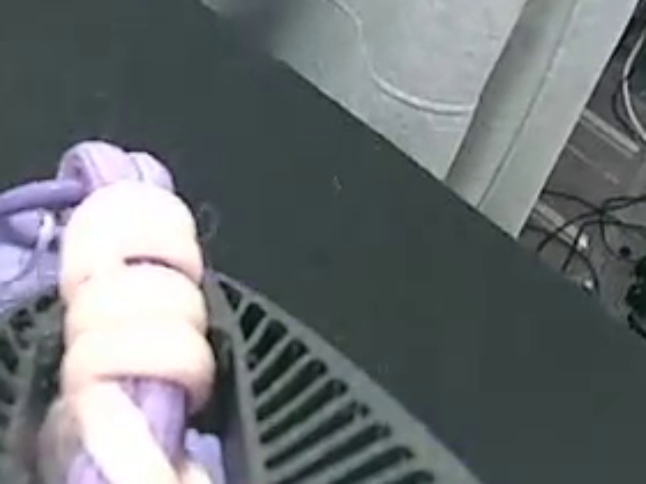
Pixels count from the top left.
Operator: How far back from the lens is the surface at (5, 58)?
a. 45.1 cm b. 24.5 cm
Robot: a.
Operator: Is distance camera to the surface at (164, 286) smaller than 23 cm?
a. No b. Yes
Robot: b.
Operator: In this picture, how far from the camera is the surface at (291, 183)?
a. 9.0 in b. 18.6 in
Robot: b.
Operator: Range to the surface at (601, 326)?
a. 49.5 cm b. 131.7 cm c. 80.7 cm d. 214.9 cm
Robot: a.
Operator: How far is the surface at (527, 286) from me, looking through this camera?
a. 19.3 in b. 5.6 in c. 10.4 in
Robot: a.
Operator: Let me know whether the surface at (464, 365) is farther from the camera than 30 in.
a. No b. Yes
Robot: a.
